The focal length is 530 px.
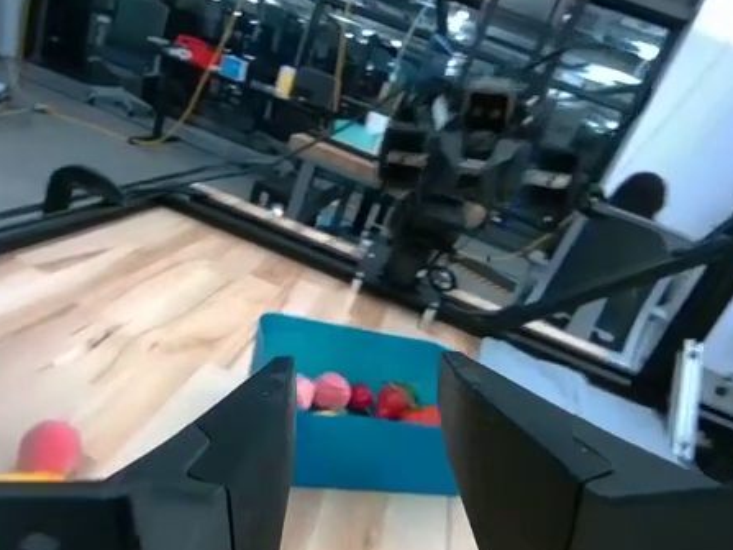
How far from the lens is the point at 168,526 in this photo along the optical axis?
0.039 meters

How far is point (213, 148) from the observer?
4.124 m

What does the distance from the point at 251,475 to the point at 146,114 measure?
4.842 metres

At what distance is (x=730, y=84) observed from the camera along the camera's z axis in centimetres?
362.7

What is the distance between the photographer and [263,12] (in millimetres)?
3967

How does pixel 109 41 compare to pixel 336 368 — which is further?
pixel 109 41

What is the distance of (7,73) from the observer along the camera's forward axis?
3690 millimetres

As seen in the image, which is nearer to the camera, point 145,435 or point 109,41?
point 145,435

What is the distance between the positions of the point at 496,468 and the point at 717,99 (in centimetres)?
437.9

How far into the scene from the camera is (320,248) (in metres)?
0.797

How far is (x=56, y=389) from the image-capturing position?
34.4 cm

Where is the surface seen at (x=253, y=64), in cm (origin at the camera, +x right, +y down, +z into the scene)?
(-81.0, -148.9, 372.5)

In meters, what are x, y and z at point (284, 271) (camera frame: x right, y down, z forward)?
(-0.111, -0.004, 0.701)

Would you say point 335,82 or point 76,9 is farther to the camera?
point 76,9

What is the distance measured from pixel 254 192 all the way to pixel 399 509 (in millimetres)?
2425

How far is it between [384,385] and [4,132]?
3.823m

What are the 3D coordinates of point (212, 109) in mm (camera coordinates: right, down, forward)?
(-1193, -1275, 4009)

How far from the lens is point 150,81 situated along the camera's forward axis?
4.242 meters

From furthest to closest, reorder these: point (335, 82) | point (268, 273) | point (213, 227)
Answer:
1. point (335, 82)
2. point (213, 227)
3. point (268, 273)

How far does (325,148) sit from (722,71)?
303.3 cm

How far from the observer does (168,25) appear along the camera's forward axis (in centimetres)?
412.1

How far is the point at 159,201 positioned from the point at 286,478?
73.6 cm

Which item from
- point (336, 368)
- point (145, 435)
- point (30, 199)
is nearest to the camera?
point (145, 435)
